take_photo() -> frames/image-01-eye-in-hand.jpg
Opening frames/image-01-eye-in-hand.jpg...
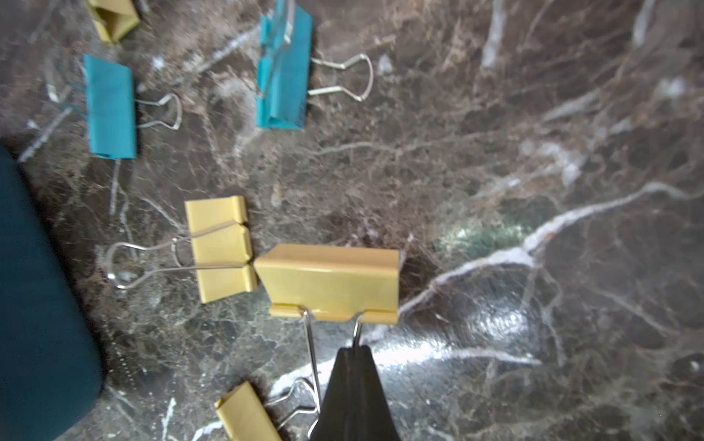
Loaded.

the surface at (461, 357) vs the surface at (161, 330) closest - the surface at (461, 357)
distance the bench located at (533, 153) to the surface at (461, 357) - 10 centimetres
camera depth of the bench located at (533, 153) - 11 centimetres
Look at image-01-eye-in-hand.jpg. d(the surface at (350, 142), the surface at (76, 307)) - 22 centimetres
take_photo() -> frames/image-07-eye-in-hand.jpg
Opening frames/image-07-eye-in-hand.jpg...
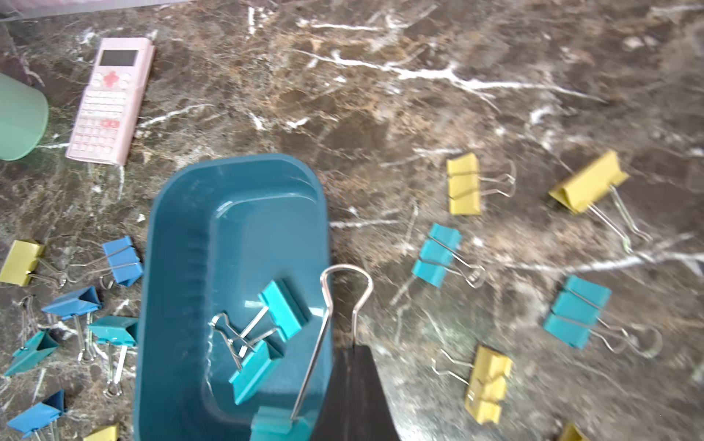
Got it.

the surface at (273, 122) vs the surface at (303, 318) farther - the surface at (273, 122)
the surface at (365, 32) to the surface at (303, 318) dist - 30 centimetres
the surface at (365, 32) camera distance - 29 centimetres
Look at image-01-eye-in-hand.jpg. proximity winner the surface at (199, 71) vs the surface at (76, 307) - the surface at (199, 71)
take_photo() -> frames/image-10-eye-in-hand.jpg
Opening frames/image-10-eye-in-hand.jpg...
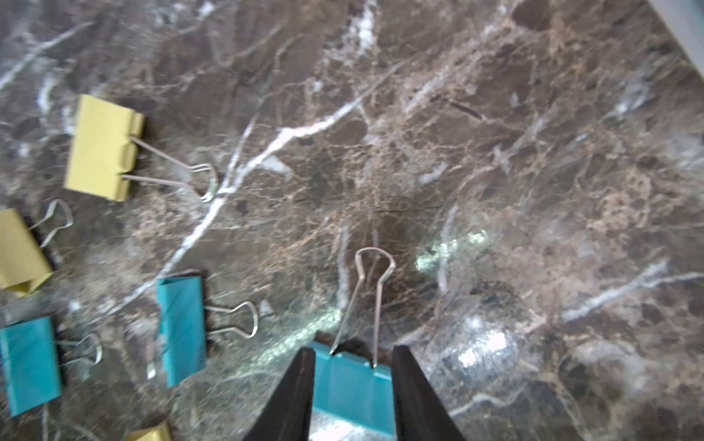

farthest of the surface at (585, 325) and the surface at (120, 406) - the surface at (120, 406)
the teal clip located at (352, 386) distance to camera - 12 centimetres
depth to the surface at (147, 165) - 15 centimetres
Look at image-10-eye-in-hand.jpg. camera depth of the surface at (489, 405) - 13 centimetres
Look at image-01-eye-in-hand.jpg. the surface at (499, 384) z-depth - 12 centimetres
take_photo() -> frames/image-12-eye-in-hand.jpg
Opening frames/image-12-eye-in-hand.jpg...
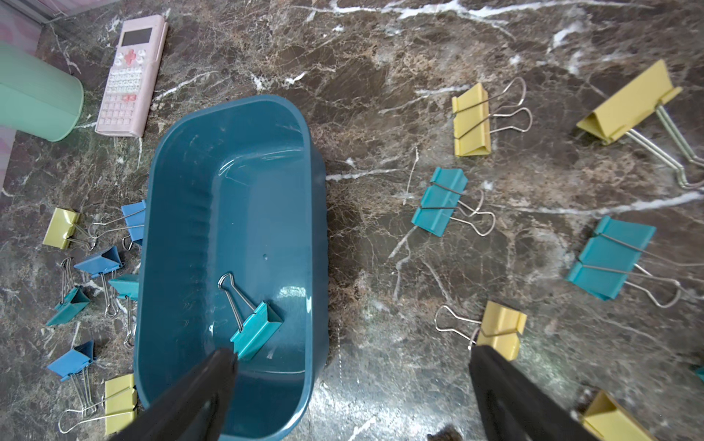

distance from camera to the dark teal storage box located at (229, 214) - 27 centimetres
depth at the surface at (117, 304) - 31 centimetres
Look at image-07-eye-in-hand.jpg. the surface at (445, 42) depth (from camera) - 27 centimetres
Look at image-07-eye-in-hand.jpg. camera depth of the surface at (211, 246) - 27 centimetres
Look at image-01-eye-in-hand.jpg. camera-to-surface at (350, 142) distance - 13 centimetres
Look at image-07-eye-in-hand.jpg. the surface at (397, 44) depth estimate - 28 centimetres
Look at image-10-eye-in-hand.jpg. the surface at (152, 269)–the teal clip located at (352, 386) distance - 14 centimetres
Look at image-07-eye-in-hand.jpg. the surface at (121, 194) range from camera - 31 centimetres
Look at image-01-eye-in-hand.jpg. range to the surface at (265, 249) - 14 centimetres
